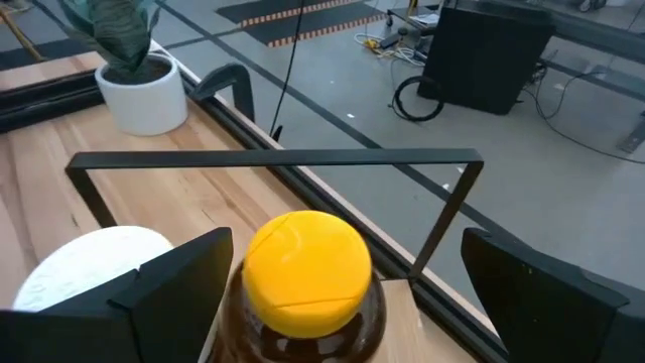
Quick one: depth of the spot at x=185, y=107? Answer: 46.4cm.
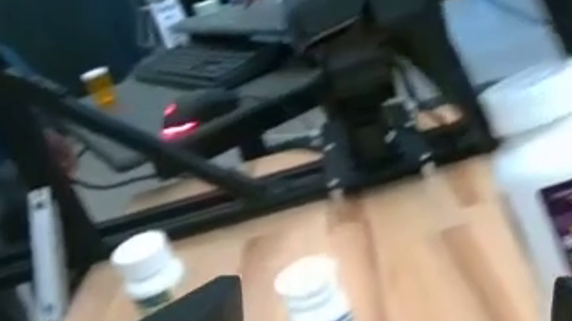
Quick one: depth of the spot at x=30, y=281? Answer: 71.5cm.
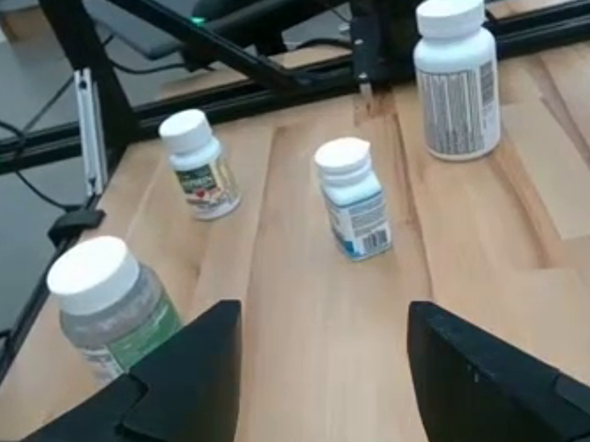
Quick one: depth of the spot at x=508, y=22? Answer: 67.0cm.
